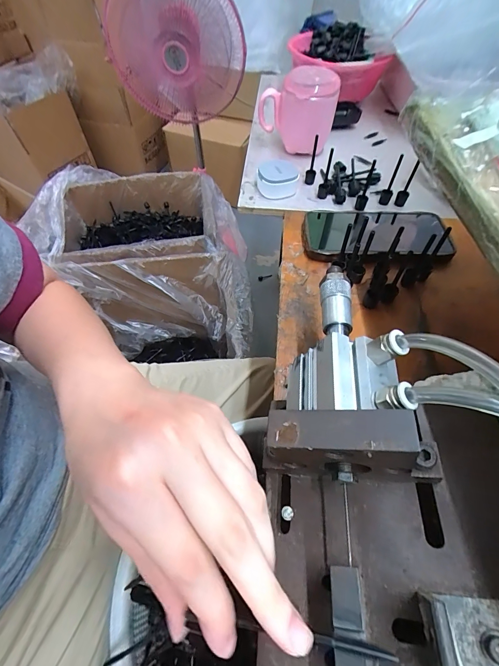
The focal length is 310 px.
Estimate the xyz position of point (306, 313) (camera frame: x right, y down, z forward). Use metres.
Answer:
(0.058, -0.020, 0.318)

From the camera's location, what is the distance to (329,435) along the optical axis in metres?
0.151

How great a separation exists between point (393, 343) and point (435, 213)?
308mm

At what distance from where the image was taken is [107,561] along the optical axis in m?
0.318

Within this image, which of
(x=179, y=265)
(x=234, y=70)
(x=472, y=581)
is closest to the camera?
(x=472, y=581)

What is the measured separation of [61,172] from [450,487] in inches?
43.46

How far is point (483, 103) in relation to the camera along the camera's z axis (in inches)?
8.69

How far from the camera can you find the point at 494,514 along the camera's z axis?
0.171m

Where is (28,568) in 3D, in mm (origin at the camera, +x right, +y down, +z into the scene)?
(-194, 207, 273)

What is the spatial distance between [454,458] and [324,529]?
0.090 m

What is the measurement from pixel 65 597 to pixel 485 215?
1.506 ft

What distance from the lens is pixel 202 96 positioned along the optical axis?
39.92 inches

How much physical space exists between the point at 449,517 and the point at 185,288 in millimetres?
715

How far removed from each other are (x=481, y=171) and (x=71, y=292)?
0.338 meters

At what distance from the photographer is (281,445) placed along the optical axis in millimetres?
156

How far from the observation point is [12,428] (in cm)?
27.1

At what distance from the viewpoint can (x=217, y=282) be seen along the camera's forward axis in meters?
0.751

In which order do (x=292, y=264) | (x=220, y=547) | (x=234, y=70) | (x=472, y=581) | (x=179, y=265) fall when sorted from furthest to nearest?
(x=234, y=70)
(x=179, y=265)
(x=292, y=264)
(x=472, y=581)
(x=220, y=547)

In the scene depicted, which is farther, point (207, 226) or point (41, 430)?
point (207, 226)

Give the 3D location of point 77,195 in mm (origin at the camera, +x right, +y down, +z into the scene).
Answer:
(-530, -423, 958)

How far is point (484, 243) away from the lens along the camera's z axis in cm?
17.5

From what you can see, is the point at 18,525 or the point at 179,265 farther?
the point at 179,265
